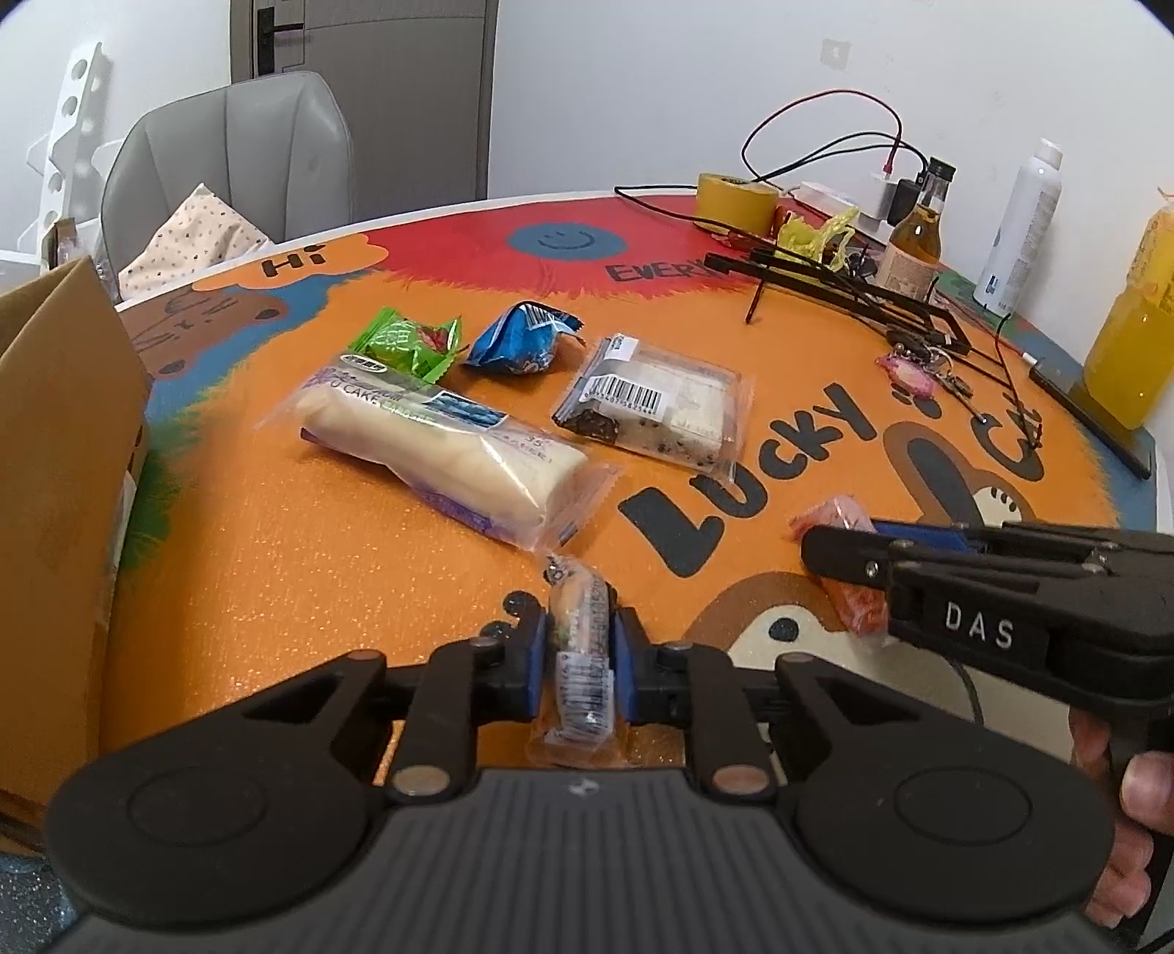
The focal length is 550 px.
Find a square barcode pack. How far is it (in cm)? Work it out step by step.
Location: (660, 407)
Opposite edges: (577, 376), (743, 434)
Size in the image = sqrt((743 - 577)**2 + (434 - 376)**2) = 176 px
Physical size ~ 7.5 cm
Distance = focal length * physical size / size in the image = 550 * 7.5 / 176 = 23.4 cm
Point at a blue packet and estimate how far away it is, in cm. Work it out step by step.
Location: (517, 345)
Opposite edges: (495, 374), (553, 307)
Size in the image = sqrt((553 - 495)**2 + (374 - 307)**2) = 89 px
Physical size ~ 4.3 cm
Distance = focal length * physical size / size in the image = 550 * 4.3 / 89 = 26.6 cm
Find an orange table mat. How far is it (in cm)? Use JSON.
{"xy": [293, 587], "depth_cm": 17.1}
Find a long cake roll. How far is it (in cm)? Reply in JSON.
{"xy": [440, 448], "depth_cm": 18.5}
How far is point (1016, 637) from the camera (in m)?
0.088
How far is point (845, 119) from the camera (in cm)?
64.4
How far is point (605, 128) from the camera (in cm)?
114.2
